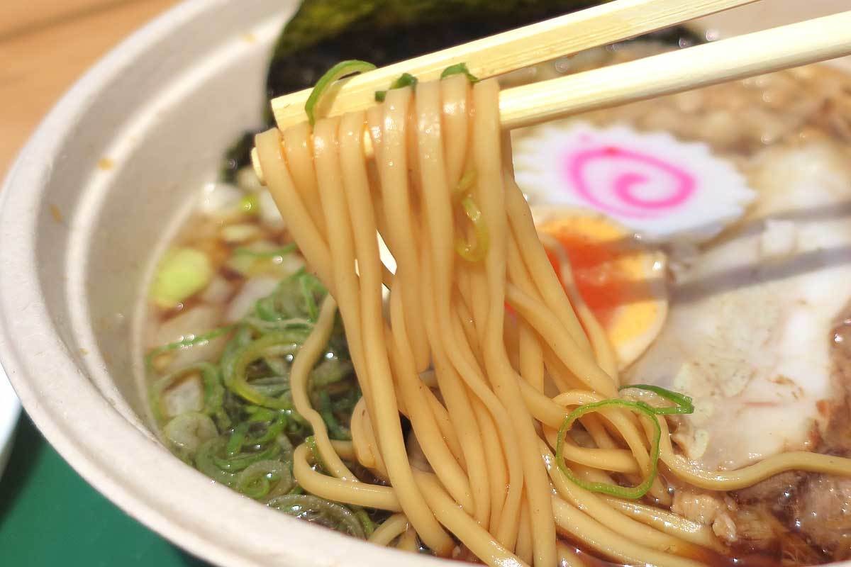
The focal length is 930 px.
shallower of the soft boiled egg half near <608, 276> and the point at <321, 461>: The point at <321, 461>.
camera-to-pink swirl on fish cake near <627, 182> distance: 208 mm.
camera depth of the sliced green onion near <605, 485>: 150 mm.
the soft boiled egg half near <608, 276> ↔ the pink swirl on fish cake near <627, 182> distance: 30 mm.
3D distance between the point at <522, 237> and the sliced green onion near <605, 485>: 42 mm.
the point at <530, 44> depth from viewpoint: 141 mm.
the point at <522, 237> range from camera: 144 mm.
